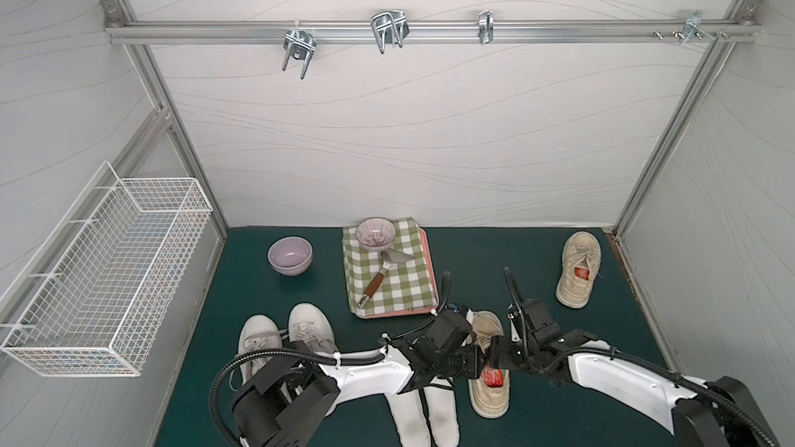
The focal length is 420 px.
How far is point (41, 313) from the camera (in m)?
0.607
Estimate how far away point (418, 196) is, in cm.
116.7
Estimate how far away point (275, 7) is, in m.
0.810
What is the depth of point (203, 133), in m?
1.011
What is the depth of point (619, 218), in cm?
123.2
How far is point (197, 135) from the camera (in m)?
1.012
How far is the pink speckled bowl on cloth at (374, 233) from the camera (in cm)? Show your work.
Physical size ≈ 11.9 cm
Endpoints: (353, 233), (396, 233)
Apparent size = 396 - 353 = 43 px
Distance from the camera = focal length · physical size / apparent size = 420 · 11.9 / 43 = 116.2 cm
